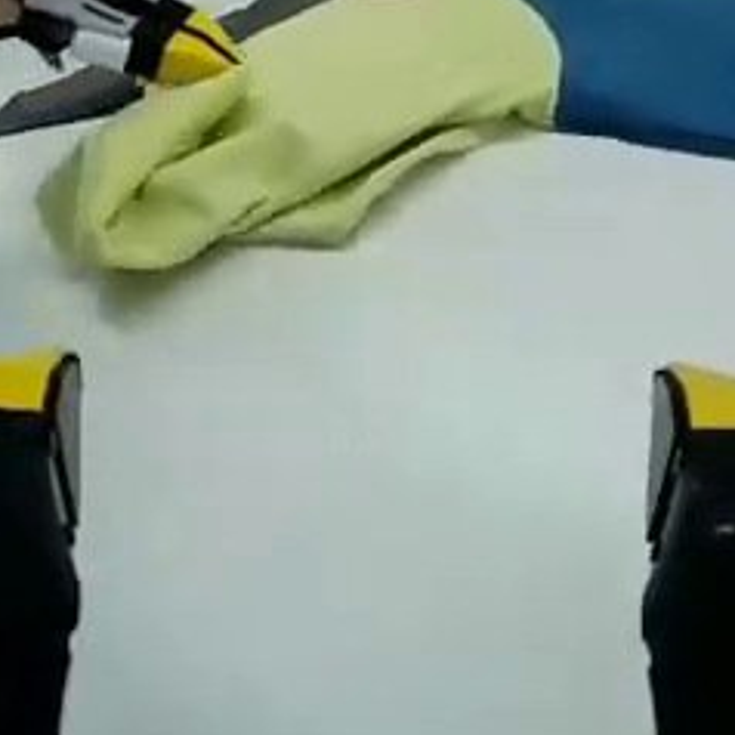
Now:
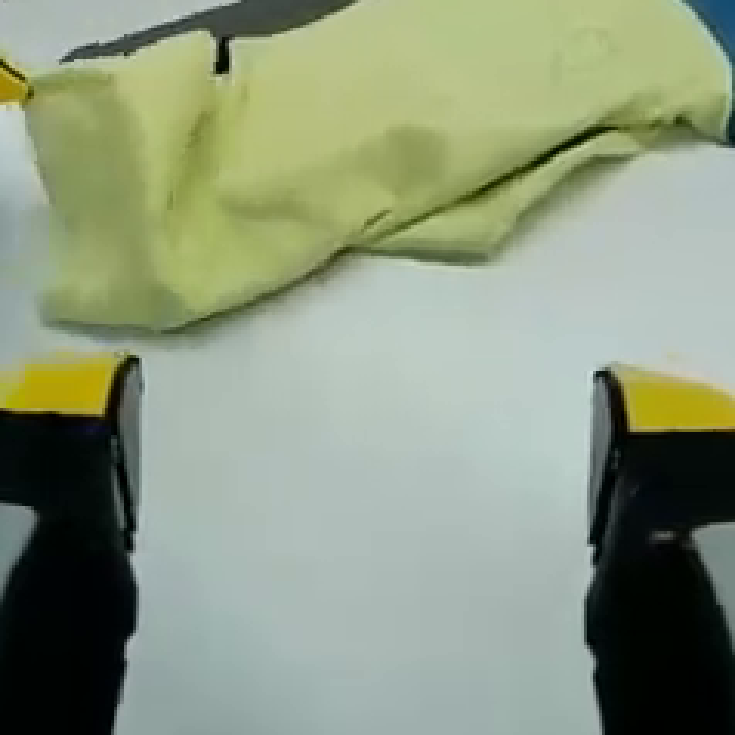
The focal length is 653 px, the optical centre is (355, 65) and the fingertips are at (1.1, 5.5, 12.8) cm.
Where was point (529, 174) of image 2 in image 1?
[378, 170]
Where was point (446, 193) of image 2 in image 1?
[308, 189]
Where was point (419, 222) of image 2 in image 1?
[283, 215]
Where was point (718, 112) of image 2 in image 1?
[545, 104]
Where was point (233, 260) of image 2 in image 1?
[135, 258]
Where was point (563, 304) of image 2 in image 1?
[420, 284]
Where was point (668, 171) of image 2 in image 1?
[503, 160]
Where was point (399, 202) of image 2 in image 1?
[272, 198]
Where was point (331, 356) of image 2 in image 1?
[214, 331]
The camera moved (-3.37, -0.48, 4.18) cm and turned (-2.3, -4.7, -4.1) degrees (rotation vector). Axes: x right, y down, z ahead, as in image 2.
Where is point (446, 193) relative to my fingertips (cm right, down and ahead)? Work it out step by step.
Match in image 1: (308, 189)
Lens distortion: small
Without the rotation = (308, 189) rotated by (2.3, 4.7, 4.1) degrees = (354, 160)
Parallax in x = 354 - 446 = -92 px
Pixels from centre = 354 - 355 = -1 px
Depth = (focal length * move right - pixels from centre * move ahead) / parallax = (653 * (-3.37) - (-1) * 4.18) / (-92) = (-2200.61 - (-4.18)) / (-92) = -2196.43 / (-92) = 23.9 cm
Right of the camera = (x - centre x) * depth / focal length = (446 - 355) * 23.9 / 653 = 3.3 cm
Down from the camera = (y - centre y) * depth / focal length = (193 - 65) * 23.9 / 653 = 4.7 cm
From the fingertips = (right, down, depth) - fingertips = (3.3, 4.7, 23.9) - (1.1, 5.5, 12.8) = (2.2, -0.8, 11.1) cm
Between the fingers? no
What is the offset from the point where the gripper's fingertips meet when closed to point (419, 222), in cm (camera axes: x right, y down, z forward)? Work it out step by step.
Match in image 1: (283, 215)
Lens distortion: small
Without the rotation = (283, 215) rotated by (2.3, 4.7, 4.1) degrees = (328, 183)
Parallax in x = 328 - 419 = -91 px
Pixels from centre = 328 - 355 = -27 px
Depth = (focal length * move right - pixels from centre * move ahead) / parallax = (653 * (-3.37) - (-27) * 4.18) / (-91) = (-2200.61 - (-112.86)) / (-91) = -2087.75 / (-91) = 22.9 cm
Right of the camera: about 2.3 cm
Down from the camera: about 5.7 cm
From the fingertips = (right, down, depth) - fingertips = (2.3, 5.7, 22.9) - (1.1, 5.5, 12.8) = (1.2, 0.2, 10.1) cm
Between the fingers? no
